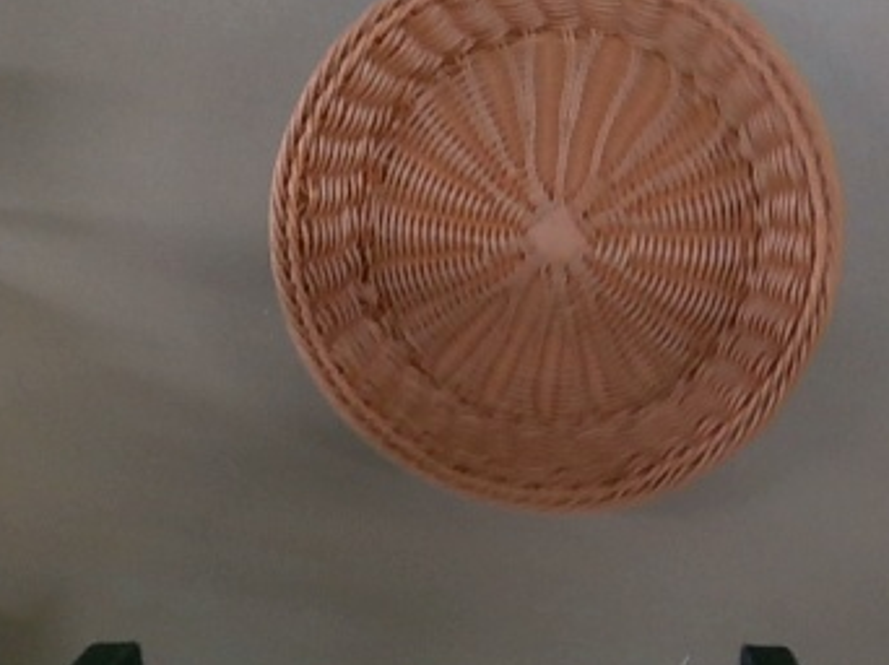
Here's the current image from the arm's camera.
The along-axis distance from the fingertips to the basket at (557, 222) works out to 413 millimeters.
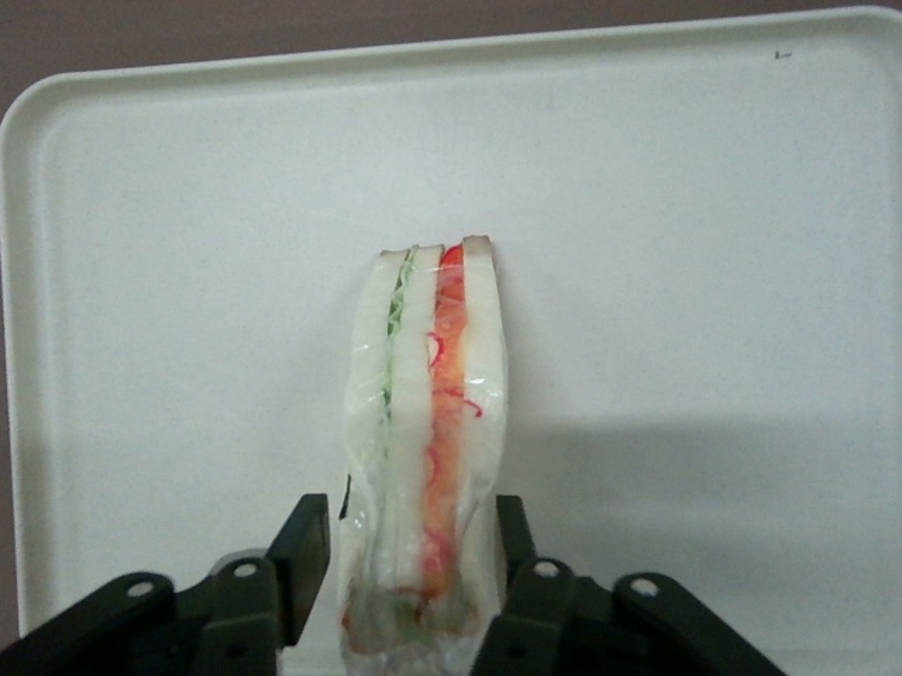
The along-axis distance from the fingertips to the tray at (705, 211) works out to 68 millimeters.
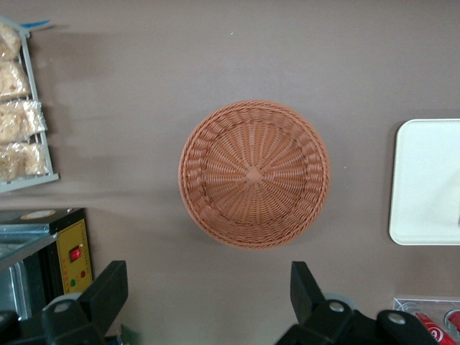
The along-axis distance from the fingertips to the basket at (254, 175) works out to 429 millimeters.
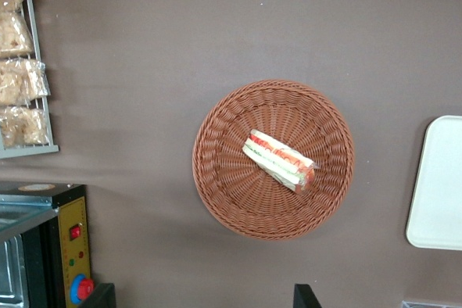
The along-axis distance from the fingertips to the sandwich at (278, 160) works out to 358 millimeters.
